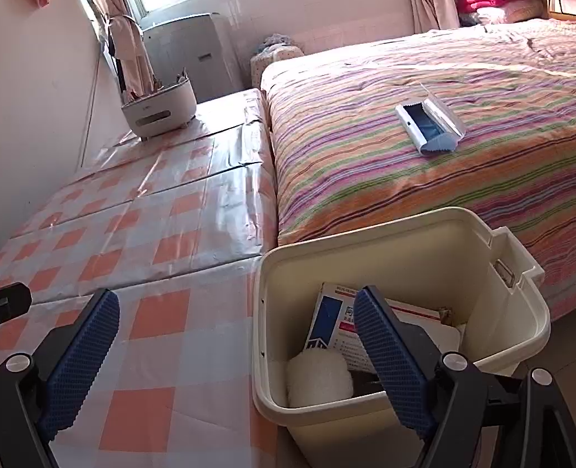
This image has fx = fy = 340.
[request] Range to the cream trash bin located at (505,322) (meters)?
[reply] Its depth is about 0.241 meters.
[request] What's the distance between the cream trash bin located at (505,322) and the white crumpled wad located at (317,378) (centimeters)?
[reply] I'd say 16.7 centimeters.
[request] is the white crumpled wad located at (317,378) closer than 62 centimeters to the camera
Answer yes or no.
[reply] yes
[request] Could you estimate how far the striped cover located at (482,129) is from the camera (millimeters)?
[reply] Looks like 413 millimeters.
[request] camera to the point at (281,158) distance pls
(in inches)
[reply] Roughly 22.9 inches from the viewpoint.
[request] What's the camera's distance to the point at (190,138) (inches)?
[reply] The point at (190,138) sits about 29.9 inches away.
